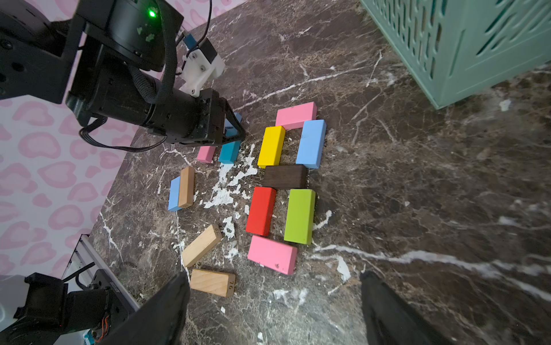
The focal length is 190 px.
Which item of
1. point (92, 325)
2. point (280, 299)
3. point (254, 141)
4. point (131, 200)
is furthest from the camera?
point (131, 200)

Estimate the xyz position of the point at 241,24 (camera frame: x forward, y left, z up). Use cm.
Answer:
(49.5, 8.2, 35.5)

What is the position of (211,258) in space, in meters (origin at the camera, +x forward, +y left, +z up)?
(0.302, 0.097, -0.124)

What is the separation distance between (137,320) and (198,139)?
0.735 feet

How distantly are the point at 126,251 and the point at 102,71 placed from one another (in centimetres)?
40.1

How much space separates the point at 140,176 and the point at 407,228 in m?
0.588

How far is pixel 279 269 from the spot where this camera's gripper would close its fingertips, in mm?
140

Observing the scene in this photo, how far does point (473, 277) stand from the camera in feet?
0.510

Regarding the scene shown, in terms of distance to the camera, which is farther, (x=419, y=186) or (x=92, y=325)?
(x=92, y=325)

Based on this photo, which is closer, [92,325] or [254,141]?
[254,141]

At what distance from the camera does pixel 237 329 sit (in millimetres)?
244

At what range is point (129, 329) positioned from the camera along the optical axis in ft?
0.204

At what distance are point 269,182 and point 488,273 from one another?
221 millimetres

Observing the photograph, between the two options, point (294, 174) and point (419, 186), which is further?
point (294, 174)

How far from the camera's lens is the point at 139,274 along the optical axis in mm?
383

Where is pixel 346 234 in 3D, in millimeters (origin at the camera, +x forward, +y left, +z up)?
(213, -81, -63)

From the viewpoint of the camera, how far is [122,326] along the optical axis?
63 mm

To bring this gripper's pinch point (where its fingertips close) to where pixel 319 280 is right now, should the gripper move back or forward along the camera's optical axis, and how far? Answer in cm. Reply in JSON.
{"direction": "forward", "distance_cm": 11.8}

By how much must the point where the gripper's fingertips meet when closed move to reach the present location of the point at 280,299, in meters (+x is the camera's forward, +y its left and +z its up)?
(0.133, -0.008, -0.088)

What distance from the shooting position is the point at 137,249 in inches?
16.43

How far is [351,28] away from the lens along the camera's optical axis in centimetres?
30.3

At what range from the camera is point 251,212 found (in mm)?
272

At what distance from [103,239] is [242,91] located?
520 mm

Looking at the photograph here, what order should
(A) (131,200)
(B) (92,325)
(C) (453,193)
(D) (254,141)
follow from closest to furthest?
(C) (453,193)
(D) (254,141)
(B) (92,325)
(A) (131,200)

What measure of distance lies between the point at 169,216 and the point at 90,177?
412 millimetres

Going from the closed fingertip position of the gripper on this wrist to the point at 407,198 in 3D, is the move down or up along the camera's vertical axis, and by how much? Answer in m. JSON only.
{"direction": "up", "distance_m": 0.027}

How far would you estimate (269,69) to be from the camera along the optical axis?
37.8cm
